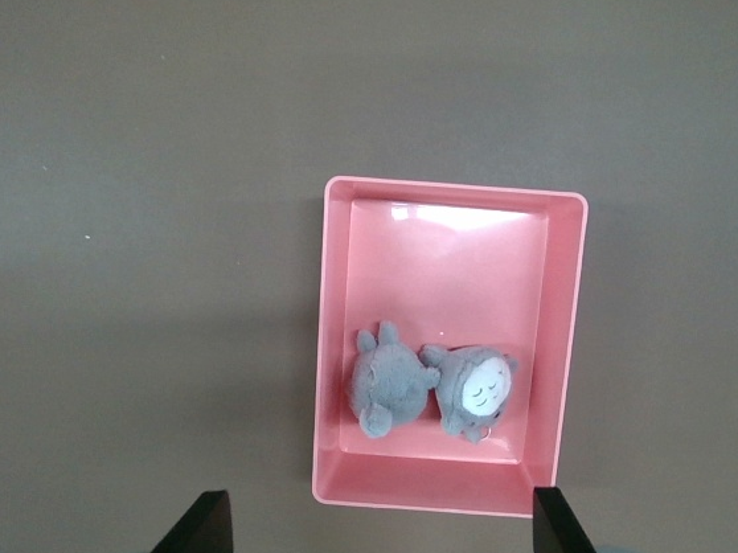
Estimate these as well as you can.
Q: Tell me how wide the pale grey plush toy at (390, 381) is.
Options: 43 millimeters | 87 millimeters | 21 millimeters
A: 87 millimeters
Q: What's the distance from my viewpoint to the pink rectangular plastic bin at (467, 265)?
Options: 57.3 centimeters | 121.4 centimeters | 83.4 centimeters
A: 57.3 centimeters
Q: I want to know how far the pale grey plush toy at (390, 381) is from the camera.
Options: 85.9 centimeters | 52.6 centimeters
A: 52.6 centimeters
